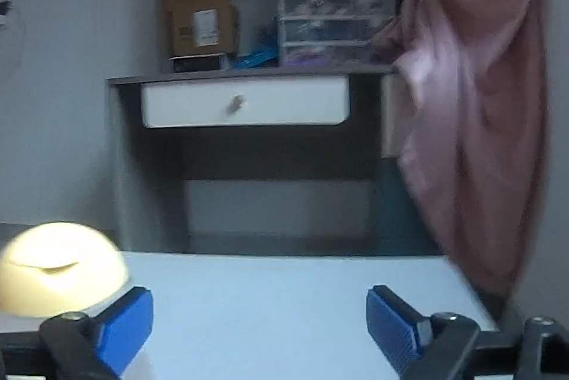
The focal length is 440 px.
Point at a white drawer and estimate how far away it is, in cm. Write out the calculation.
Pixel: (314, 98)
Edge pixels: (245, 79), (246, 125)
Span in the image = √((246 − 245)² + (125 − 79)²) = 46 px
Physical span ≈ 13.2 cm
Depth = focal length × physical span ÷ span in the image = 440 × 13.2 ÷ 46 = 126.3 cm
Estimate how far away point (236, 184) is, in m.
1.842
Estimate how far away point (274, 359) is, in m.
0.310
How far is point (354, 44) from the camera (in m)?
1.417
